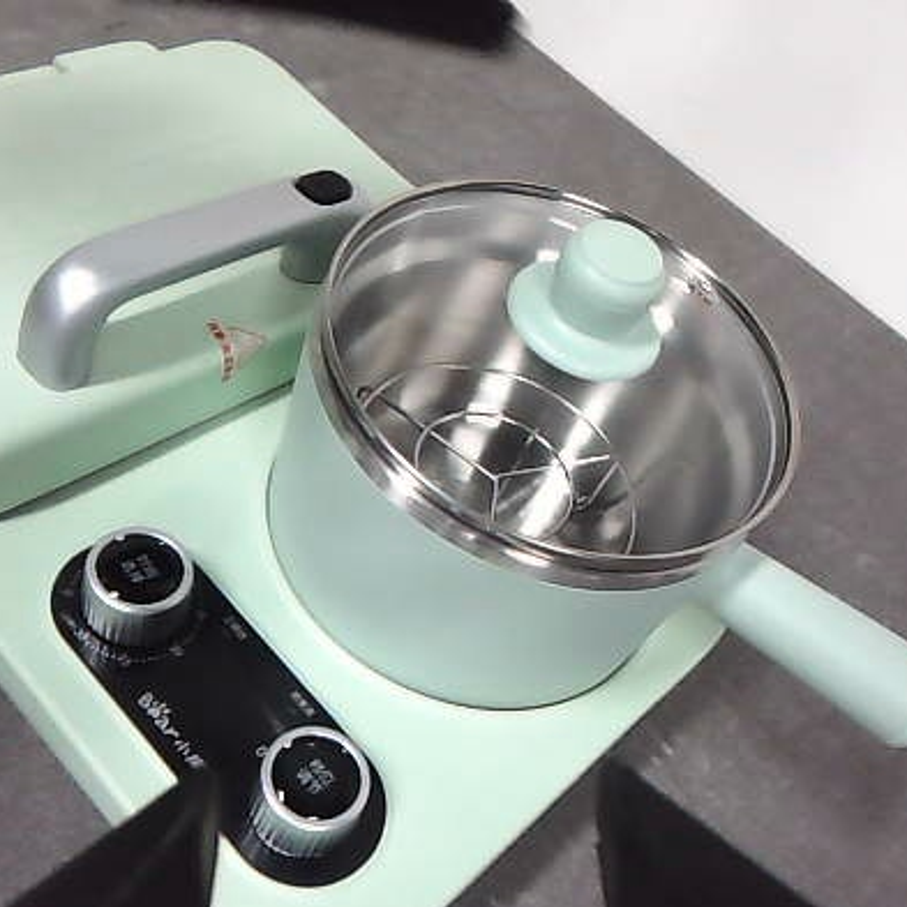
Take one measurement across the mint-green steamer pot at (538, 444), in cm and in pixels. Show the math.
Actual size: about 14.6 cm
Opposite edges: (602, 679), (644, 226)
Apparent size = sqrt((644 - 602)^2 + (679 - 226)^2) = 455 px
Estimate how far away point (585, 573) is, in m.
0.287
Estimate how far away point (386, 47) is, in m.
0.696
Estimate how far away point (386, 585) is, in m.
0.316
